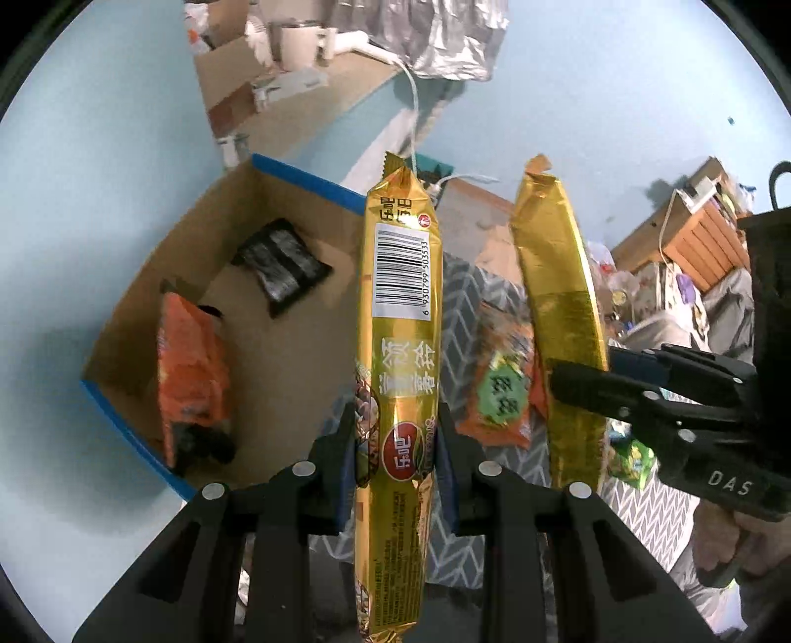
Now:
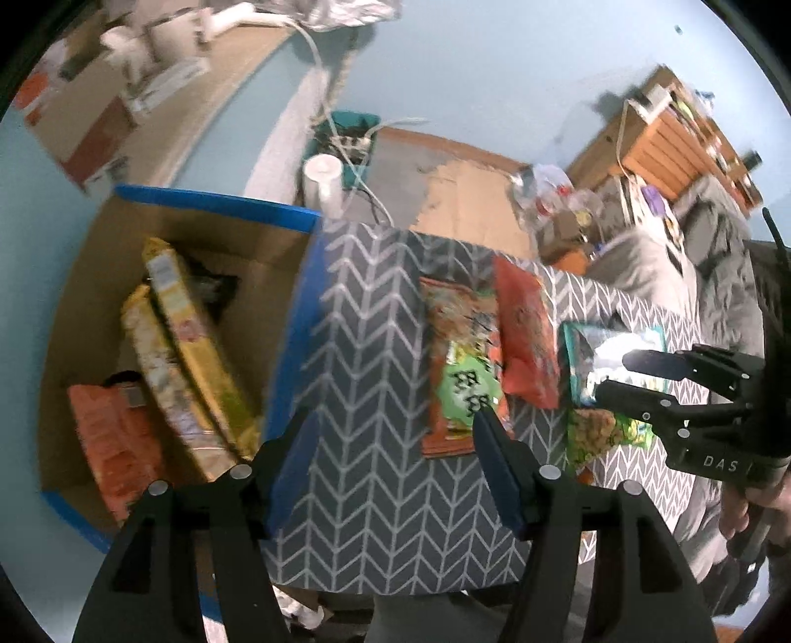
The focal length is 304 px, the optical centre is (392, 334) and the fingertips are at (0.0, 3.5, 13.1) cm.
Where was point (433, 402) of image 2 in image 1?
[471, 400]
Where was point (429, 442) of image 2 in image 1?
[462, 431]
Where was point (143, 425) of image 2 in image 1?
[223, 352]
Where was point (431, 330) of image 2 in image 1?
[481, 344]
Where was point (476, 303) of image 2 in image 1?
[520, 329]
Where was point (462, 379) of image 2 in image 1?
[499, 383]
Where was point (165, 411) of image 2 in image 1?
[246, 350]
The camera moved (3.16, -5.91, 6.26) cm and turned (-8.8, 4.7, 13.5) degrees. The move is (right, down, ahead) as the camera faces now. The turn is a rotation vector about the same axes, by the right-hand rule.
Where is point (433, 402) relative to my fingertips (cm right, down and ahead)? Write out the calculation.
In image 1: (471, 400)
Lens distortion: small
With the camera's turn undone = (471, 400) rotated by (8.8, -4.7, -13.5) degrees = (451, 335)
Disparity in y = 335 - 402 = -67 px
Pixels from centre = 335 - 334 = 1 px
Depth = (focal length * move down - pixels from centre * move ahead) / disparity = (304 * (-5.91) - 1 * 6.26) / (-67) = (-1796.64 - 6.26) / (-67) = -1802.9 / (-67) = 26.9 cm
Right of the camera ≈ 3.7 cm
Down from the camera ≈ 6.2 cm
Offset = (right, down, depth) - fingertips = (3.7, 6.2, 26.9) - (0.0, 3.5, 13.1) = (3.7, 2.7, 13.8) cm
Between the fingers? no
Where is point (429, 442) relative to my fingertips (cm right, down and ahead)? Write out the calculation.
In image 1: (462, 431)
Lens distortion: small
With the camera's turn undone = (462, 431) rotated by (8.8, -4.7, -13.5) degrees = (449, 366)
Disparity in y = 366 - 442 = -76 px
Pixels from centre = 366 - 334 = 32 px
Depth = (focal length * move down - pixels from centre * move ahead) / disparity = (304 * (-5.91) - 32 * 6.26) / (-76) = (-1796.64 - 200.32) / (-76) = -1996.96 / (-76) = 26.3 cm
Right of the camera ≈ 3.4 cm
Down from the camera ≈ 9.8 cm
Offset = (right, down, depth) - fingertips = (3.4, 9.8, 26.3) - (0.0, 3.5, 13.1) = (3.4, 6.3, 13.2) cm
Between the fingers? no
